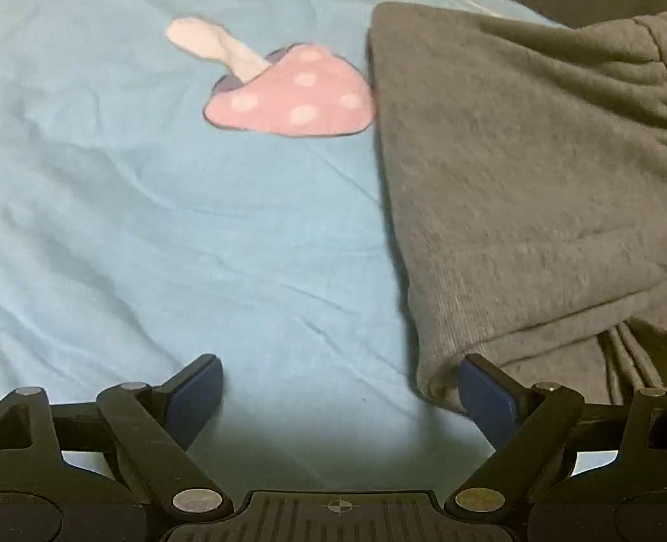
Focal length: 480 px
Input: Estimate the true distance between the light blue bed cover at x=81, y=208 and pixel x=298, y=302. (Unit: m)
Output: About 0.118 meters apart.
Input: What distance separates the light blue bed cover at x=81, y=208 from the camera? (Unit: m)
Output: About 0.215 meters from the camera.
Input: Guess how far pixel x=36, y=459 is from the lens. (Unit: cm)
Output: Looks like 6.4 centimeters.
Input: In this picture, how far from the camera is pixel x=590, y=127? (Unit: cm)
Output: The camera is 22.2 centimeters from pixel x=590, y=127.
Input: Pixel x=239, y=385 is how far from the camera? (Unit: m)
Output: Around 0.190 meters.
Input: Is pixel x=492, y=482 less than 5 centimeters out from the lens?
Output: No.
